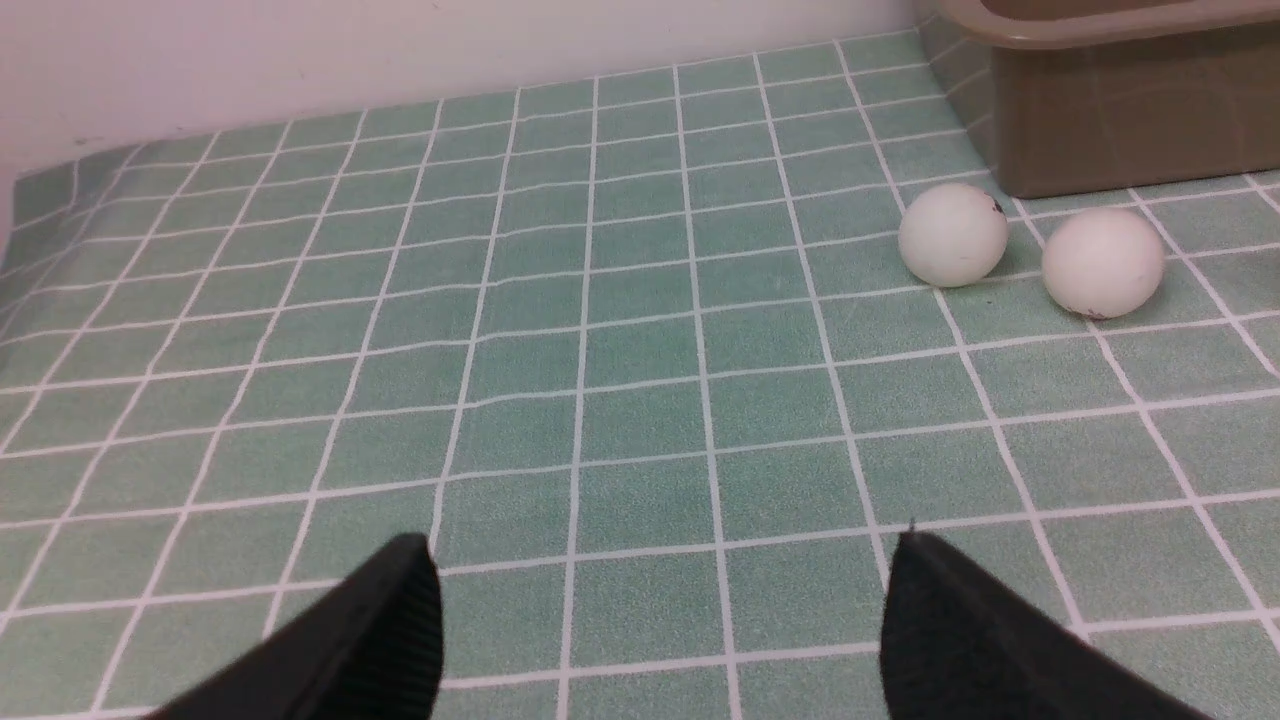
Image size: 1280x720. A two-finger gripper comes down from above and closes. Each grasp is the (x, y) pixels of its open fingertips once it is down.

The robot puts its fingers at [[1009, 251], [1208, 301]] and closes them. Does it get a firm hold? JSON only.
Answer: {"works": false, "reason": "blocked"}

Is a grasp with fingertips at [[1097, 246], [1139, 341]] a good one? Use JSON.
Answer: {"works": true}

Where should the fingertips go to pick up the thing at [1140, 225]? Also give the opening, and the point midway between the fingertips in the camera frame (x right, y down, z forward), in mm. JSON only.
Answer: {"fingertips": [[1019, 290], [1166, 278]], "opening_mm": 53, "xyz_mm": [170, -33, 344]}

